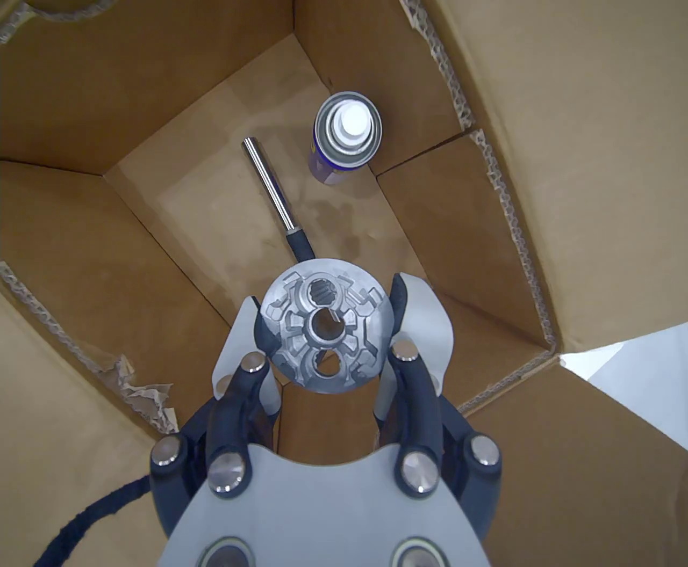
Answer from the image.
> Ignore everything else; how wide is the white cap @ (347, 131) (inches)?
0.9 inches
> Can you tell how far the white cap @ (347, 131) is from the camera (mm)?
148 millimetres
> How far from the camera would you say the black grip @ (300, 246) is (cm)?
25.6 centimetres
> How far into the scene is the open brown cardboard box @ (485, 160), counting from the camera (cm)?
11.6 centimetres
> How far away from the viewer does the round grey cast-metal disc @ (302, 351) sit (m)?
0.111 metres
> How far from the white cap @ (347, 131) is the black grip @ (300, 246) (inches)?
5.0 inches
